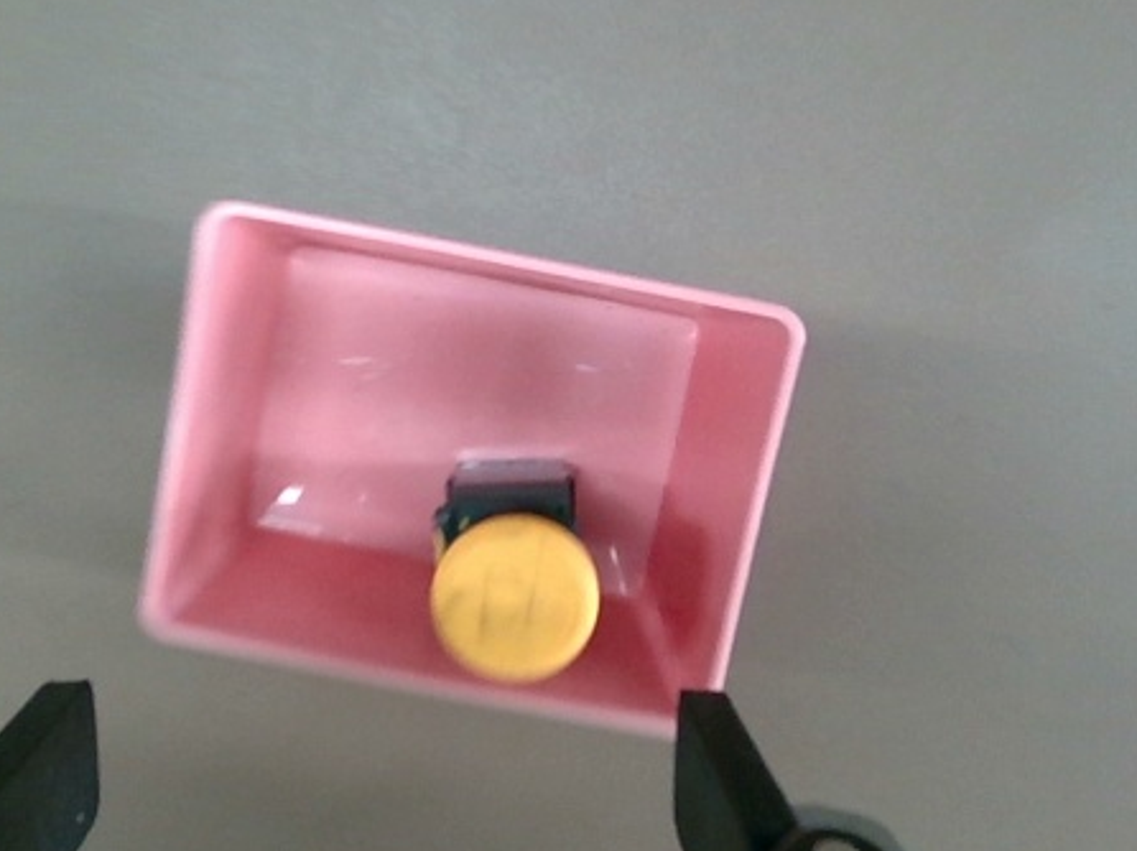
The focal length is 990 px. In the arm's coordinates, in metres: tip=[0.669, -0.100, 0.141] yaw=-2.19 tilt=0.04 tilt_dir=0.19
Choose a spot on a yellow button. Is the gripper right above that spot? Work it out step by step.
Yellow button: at (513, 587)
Where the gripper would land: (419, 579)
Gap right in the image ≈ 0.022 m
Gap up in the image ≈ 0.000 m
Image right, in the arm's axes = (cos(yaw), sin(yaw)) = (cos(-2.19), sin(-2.19)) = (-0.580, -0.814)
Image up, in the arm's axes = (-sin(yaw), cos(yaw)) = (0.814, -0.580)
Move = gap right × image right + gap up × image up = 0.022 × (-0.580, -0.814) + 0.000 × (0.814, -0.580) = (-0.013, -0.018) m
Target = tip + move = (0.669, -0.100) + (-0.013, -0.018) = (0.656, -0.118) m
Distance to move = √((-0.013)² + (-0.018)²) = 0.022 m
Lined up (within 0.02 m)? 0.022 ≥ 0.02, so no
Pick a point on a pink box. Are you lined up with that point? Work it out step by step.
Pink box: at (360, 357)
Where the gripper would land: (419, 579)
Gap right in the image ≈ -0.021 m
Gap up in the image ≈ 0.047 m
Image right, in the arm's axes = (cos(yaw), sin(yaw)) = (cos(-2.19), sin(-2.19)) = (-0.580, -0.814)
Image up, in the arm's axes = (-sin(yaw), cos(yaw)) = (0.814, -0.580)
Move = gap right × image right + gap up × image up = -0.021 × (-0.580, -0.814) + 0.047 × (0.814, -0.580) = (0.050, -0.010) m
Target = tip + move = (0.669, -0.100) + (0.050, -0.010) = (0.719, -0.110) m
Distance to move = √(0.050² + (-0.010)²) = 0.051 m
Lined up (within 0.02 m)? 0.051 ≥ 0.02, so no
